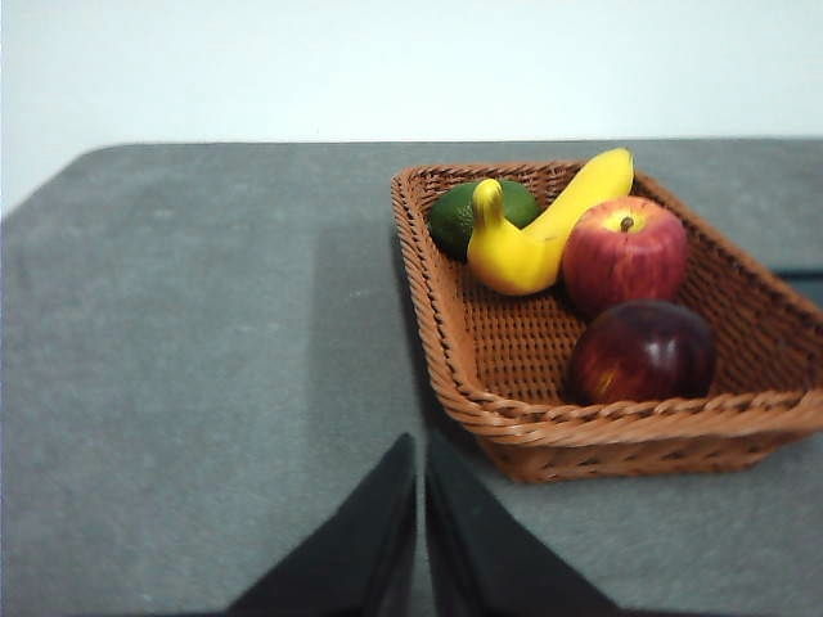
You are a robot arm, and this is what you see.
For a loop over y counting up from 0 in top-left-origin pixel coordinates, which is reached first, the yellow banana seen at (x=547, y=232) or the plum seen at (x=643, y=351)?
the yellow banana

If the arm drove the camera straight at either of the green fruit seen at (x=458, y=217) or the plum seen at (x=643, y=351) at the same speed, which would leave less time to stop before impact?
the plum

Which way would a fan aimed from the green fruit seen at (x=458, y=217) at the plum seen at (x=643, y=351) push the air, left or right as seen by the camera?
right

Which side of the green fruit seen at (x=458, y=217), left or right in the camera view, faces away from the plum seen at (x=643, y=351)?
left

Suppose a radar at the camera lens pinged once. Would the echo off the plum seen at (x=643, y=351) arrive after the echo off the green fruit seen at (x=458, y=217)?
no

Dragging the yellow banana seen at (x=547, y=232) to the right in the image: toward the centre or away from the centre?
away from the centre

